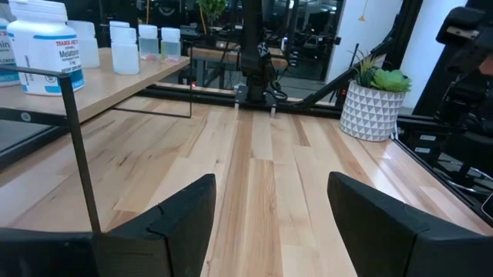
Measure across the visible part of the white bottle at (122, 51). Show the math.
Real size ≈ 3.5 cm
Endpoints: (111, 52), (137, 50)
Size in pixels = √((137 - 111)² + (52 - 50)²) = 26 px
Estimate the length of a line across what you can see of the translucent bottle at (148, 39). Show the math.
Real size ≈ 5.8 cm
Endpoints: (148, 25), (148, 59)
Size in pixels = 59 - 25 = 34 px
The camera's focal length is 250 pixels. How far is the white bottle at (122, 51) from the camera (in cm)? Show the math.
Depth = focal length · real size / size in pixels = 250 · 3.5 / 26 = 33.7 cm
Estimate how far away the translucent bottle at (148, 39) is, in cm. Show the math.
Depth = focal length · real size / size in pixels = 250 · 5.8 / 34 = 42.6 cm
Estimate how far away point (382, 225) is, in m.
0.069
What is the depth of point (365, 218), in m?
0.078
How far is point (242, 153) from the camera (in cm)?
49.1
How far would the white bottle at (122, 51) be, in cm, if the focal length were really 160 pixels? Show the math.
Depth = focal length · real size / size in pixels = 160 · 3.5 / 26 = 21.5 cm
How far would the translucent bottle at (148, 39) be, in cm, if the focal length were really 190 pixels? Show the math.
Depth = focal length · real size / size in pixels = 190 · 5.8 / 34 = 32.4 cm
